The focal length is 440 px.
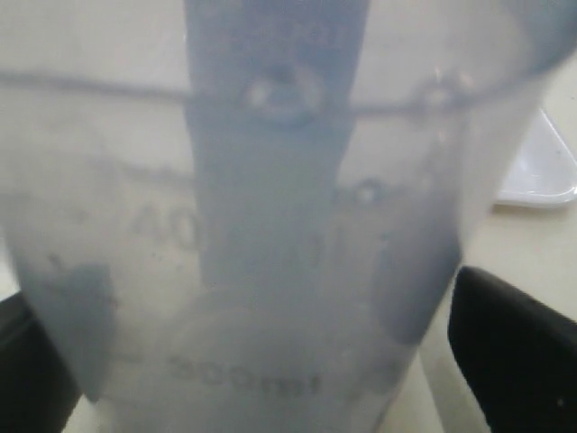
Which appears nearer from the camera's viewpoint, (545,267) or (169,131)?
(545,267)

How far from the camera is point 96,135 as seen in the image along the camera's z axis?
0.898 ft

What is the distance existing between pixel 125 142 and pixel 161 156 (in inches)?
1.00

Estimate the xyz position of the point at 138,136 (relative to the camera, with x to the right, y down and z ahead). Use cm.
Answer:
(-9.2, -3.7, 27.6)

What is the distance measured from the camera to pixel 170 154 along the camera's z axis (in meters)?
0.270

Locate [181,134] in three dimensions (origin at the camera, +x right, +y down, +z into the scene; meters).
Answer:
(-0.066, -0.039, 0.281)

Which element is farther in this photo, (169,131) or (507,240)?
(169,131)

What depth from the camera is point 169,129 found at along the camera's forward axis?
284 mm

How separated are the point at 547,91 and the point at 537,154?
0.258ft

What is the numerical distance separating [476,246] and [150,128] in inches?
7.93

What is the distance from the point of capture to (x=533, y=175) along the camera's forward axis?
0.729 ft

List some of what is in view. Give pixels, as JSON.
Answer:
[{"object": "container wall", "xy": [270, 225]}]

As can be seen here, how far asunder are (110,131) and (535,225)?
239 millimetres

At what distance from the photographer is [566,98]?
0.929 feet

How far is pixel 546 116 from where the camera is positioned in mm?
256

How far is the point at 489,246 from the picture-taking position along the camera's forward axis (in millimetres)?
187

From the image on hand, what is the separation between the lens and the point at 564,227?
19.7 centimetres
